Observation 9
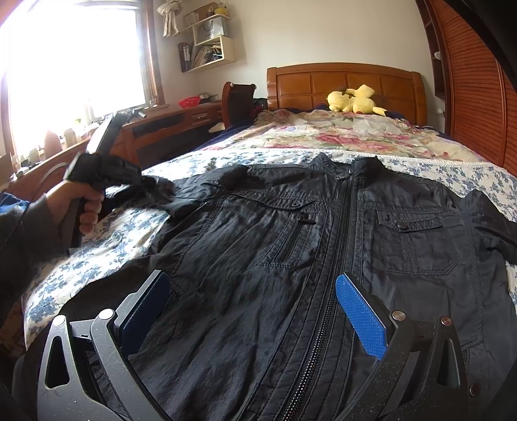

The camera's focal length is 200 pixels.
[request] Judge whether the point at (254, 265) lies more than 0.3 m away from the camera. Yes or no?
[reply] no
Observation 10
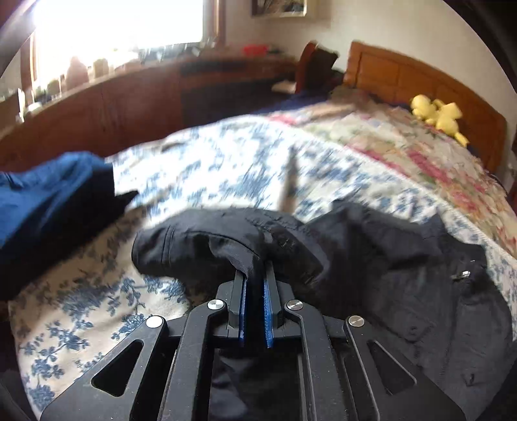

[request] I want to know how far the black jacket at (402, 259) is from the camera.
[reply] 0.205 m
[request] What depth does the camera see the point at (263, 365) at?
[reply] 0.122 m
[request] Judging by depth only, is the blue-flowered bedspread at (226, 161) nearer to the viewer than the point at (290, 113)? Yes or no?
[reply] yes
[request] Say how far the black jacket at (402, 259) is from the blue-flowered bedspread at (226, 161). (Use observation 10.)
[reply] 0.352 m
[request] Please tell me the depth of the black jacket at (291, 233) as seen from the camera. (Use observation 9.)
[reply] 0.258 m
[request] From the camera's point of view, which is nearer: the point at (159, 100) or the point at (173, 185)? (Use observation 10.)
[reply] the point at (173, 185)
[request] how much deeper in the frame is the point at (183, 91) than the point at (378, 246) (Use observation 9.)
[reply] 1.533 m
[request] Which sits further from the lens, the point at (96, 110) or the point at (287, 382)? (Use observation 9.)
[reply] the point at (96, 110)
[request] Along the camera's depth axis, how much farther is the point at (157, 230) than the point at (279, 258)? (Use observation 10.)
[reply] 0.022 m
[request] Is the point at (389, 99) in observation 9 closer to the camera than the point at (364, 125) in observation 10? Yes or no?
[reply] no
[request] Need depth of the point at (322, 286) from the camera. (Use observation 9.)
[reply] 0.174 m
